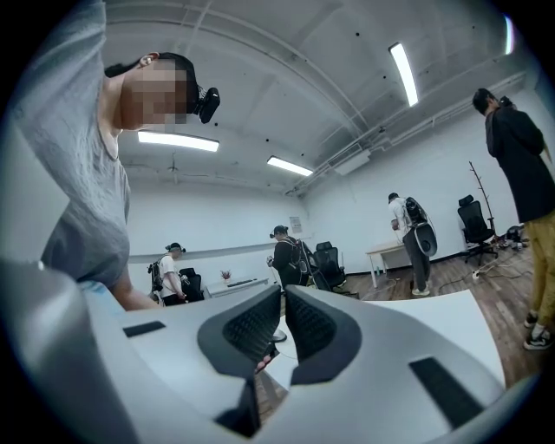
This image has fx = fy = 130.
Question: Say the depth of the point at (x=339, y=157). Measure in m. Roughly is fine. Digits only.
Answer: 2.9

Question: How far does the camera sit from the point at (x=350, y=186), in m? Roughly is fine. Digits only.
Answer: 3.4

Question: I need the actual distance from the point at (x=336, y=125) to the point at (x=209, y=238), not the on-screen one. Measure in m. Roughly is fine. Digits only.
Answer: 3.7

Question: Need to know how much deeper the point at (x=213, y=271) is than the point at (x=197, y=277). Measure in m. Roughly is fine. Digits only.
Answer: 0.4

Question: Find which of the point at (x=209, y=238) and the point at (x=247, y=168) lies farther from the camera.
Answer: point at (x=247, y=168)

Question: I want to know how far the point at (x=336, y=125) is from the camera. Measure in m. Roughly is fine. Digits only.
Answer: 2.4

